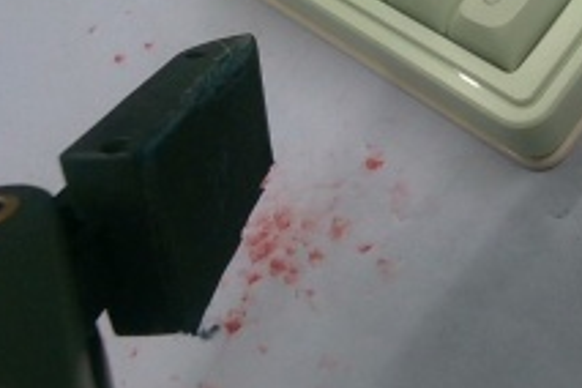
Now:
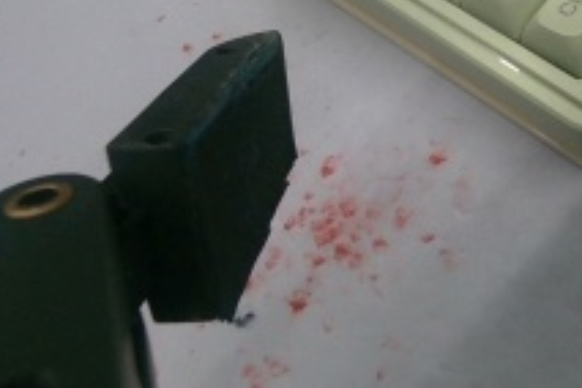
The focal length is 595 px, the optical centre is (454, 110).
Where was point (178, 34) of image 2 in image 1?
[110, 44]
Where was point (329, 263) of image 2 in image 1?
[264, 280]
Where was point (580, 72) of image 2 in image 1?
[509, 65]
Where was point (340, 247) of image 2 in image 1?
[275, 262]
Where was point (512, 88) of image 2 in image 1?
[440, 86]
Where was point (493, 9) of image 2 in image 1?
[417, 2]
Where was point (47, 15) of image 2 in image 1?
out of view
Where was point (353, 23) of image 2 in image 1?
[287, 23]
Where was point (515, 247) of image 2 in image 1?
[454, 253]
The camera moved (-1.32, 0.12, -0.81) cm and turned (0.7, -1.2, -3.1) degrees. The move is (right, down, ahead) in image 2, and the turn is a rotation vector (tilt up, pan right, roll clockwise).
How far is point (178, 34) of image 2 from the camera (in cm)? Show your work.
Match in image 1: (110, 44)
Lens distortion: small
Corrected for the turn = (110, 44) rotated by (-0.7, 1.2, 3.1) degrees = (131, 34)
Parallax in x = 131 - 178 = -47 px
Pixels from centre = 131 - 454 = -323 px
Depth = (focal length · move right - pixels from centre · move ahead) / parallax = (595 · (-1.32) - (-323) · (-0.81)) / (-47) = (-785.4 - 261.63) / (-47) = -1047.03 / (-47) = 22.3 cm
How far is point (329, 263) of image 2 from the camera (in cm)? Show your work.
Match in image 1: (264, 280)
Lens distortion: small
Corrected for the turn = (264, 280) rotated by (-0.7, 1.2, 3.1) degrees = (268, 277)
Parallax in x = 268 - 329 = -61 px
Pixels from centre = 268 - 454 = -186 px
Depth = (focal length · move right - pixels from centre · move ahead) / parallax = (595 · (-1.32) - (-186) · (-0.81)) / (-61) = (-785.4 - 150.66) / (-61) = -936.06 / (-61) = 15.3 cm
